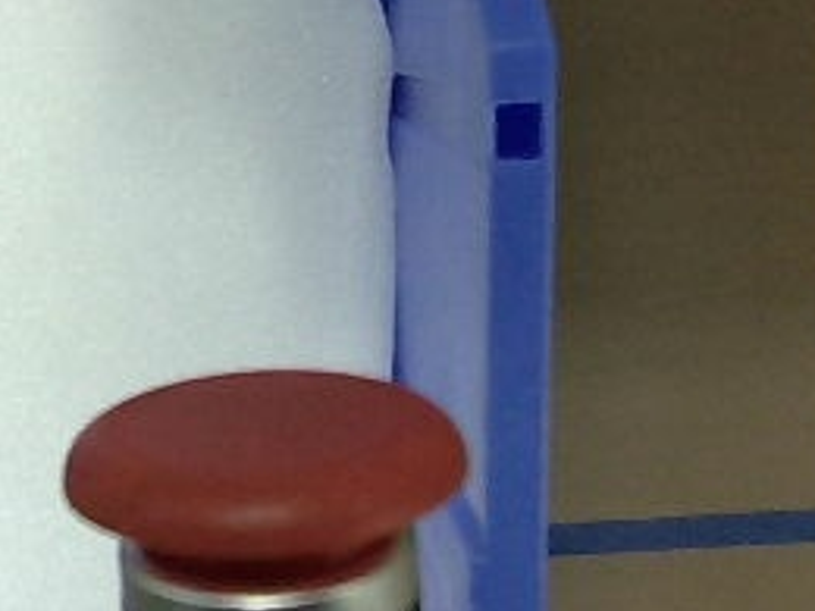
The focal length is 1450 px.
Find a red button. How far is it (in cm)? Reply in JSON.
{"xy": [264, 477], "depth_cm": 13.8}
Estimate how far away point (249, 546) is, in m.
0.135
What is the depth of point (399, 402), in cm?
15.4
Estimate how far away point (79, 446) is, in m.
0.150
